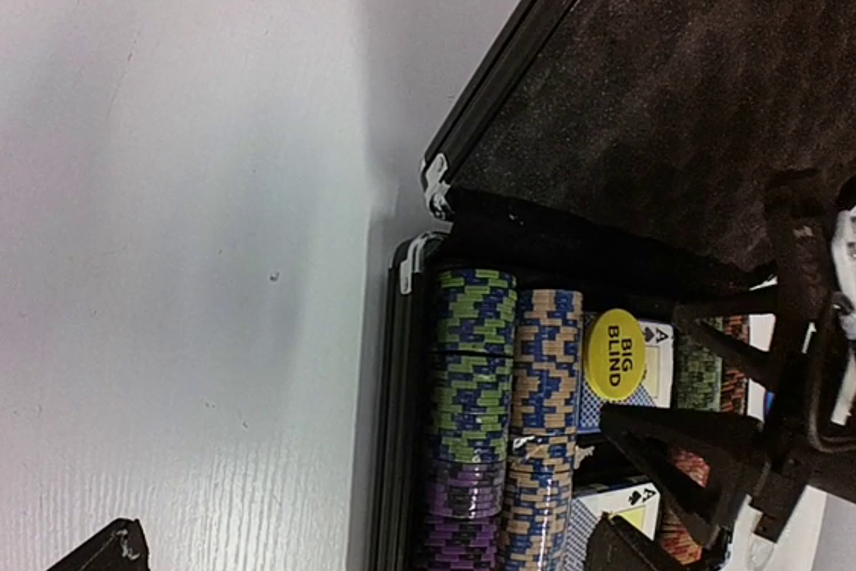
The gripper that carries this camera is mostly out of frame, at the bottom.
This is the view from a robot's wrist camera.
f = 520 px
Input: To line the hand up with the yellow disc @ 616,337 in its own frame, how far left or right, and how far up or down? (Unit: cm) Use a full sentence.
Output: The gripper should go 13.3 cm to the right and 4.6 cm down.
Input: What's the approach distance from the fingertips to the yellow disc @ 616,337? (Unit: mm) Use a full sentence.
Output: Projected onto the approach axis, the distance from the fingertips to the yellow disc @ 616,337 comes to 161 mm.
